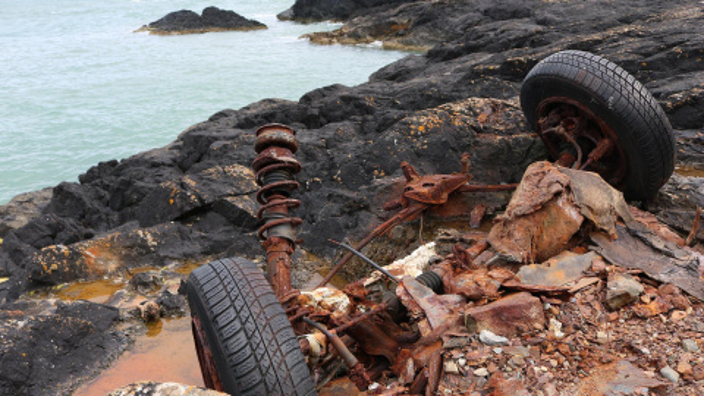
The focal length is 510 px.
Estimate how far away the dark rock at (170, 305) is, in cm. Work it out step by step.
Edges: (156, 302), (186, 302)
Real size: about 27.1 cm
Size in the image = 186 - 156 = 30 px
Depth = focal length * real size / size in the image = 510 * 27.1 / 30 = 460.7 cm
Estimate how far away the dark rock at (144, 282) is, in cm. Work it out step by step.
Edges: (129, 281), (163, 281)
Real size: about 33.6 cm
Size in the image = 163 - 129 = 34 px
Depth = focal length * real size / size in the image = 510 * 33.6 / 34 = 504.0 cm
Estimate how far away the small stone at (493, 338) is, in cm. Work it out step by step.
Edges: (479, 332), (508, 343)
Real size: about 15.4 cm
Size in the image = sqrt((508 - 479)^2 + (343 - 332)^2) = 31 px
Depth = focal length * real size / size in the image = 510 * 15.4 / 31 = 253.4 cm
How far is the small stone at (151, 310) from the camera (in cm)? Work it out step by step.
Edges: (139, 311), (161, 311)
Real size: about 19.2 cm
Size in the image = 161 - 139 = 22 px
Depth = focal length * real size / size in the image = 510 * 19.2 / 22 = 445.1 cm
